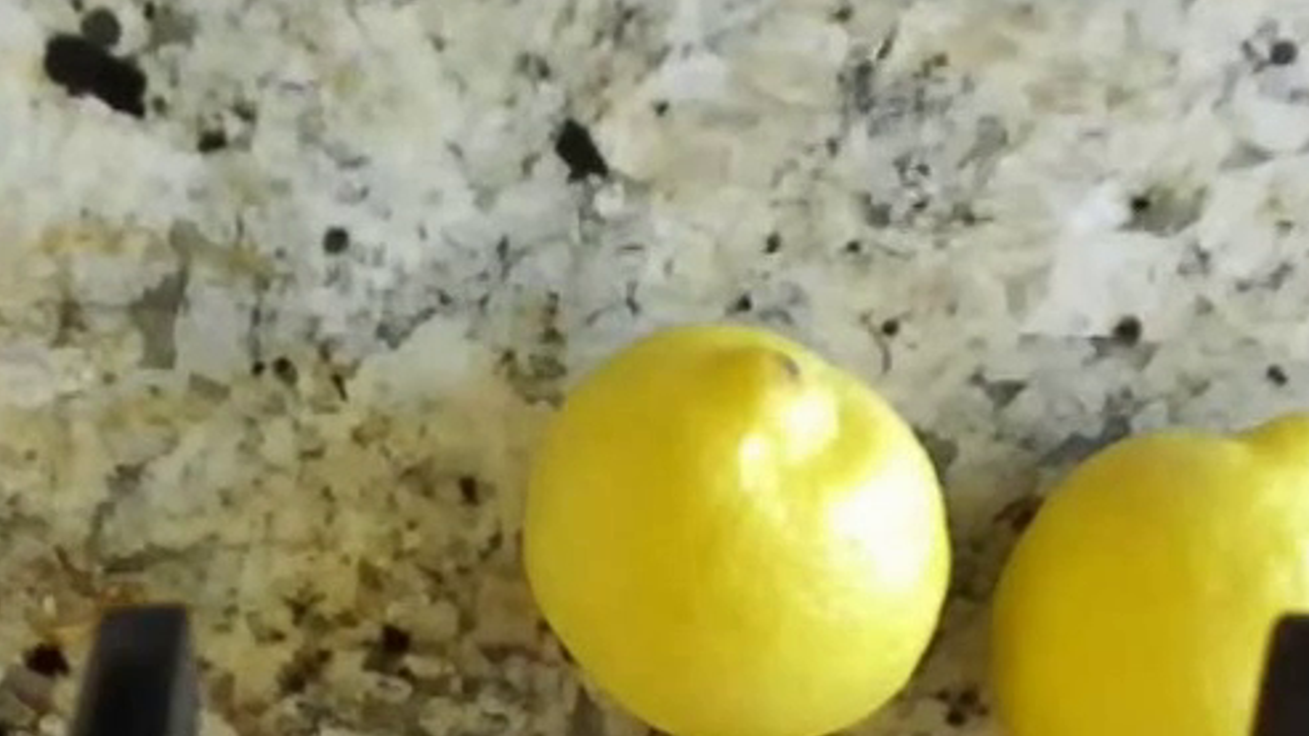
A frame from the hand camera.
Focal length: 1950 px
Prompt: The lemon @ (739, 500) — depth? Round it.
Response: It's roughly 28 centimeters from the lens.

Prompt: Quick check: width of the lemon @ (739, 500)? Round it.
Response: 6 centimeters, roughly.

